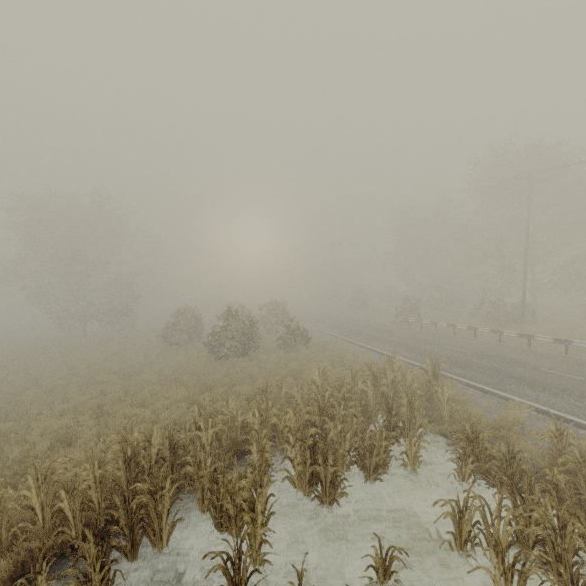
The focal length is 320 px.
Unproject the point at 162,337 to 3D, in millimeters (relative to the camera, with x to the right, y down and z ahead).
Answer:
(-11942, 4136, 29027)

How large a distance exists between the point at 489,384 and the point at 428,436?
4948 mm

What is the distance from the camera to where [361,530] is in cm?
707

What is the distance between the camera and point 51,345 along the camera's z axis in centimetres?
3351

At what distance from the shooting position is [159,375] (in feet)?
63.7

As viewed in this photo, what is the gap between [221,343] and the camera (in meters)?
21.8

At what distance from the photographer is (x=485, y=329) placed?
22147mm

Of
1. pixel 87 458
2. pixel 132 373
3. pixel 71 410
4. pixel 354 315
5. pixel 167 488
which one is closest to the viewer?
pixel 167 488

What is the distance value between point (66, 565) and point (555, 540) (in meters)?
9.04

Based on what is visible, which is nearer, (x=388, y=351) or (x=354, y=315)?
(x=388, y=351)

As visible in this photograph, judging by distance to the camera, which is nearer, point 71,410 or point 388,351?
point 71,410

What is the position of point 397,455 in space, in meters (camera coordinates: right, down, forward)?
(3.20, 5.01, 9.77)

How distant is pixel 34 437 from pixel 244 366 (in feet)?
33.7

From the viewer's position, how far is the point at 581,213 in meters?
32.0

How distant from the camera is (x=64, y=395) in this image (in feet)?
52.9

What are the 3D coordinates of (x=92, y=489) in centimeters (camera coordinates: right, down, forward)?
(-445, 437, 696)

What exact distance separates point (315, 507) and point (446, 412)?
18.7 feet

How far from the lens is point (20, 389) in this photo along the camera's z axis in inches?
671

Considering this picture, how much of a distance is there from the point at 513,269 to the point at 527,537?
100ft

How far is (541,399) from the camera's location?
1151 centimetres

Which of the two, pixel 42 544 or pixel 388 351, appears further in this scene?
pixel 388 351

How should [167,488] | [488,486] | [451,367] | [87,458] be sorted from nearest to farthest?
[167,488] < [488,486] < [87,458] < [451,367]
